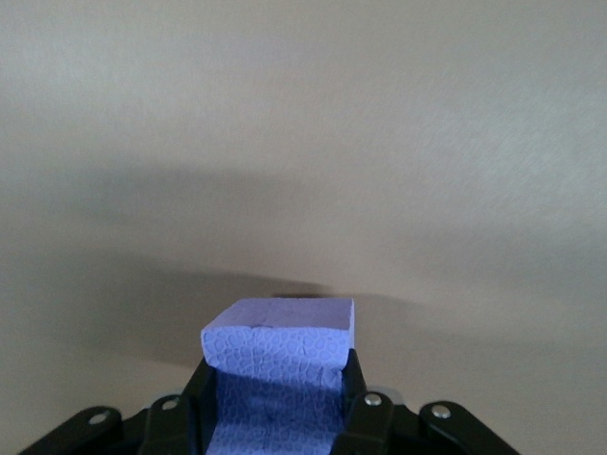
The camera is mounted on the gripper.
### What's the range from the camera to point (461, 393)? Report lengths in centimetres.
21.8 centimetres.

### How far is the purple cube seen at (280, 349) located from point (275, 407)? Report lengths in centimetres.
I'd say 2.2 centimetres.

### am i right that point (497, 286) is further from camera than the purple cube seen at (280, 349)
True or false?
true

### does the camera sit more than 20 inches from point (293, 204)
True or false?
false

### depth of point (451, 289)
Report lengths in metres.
Its depth is about 0.211 metres.

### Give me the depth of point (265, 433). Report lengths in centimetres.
Its depth is about 13.7 centimetres.

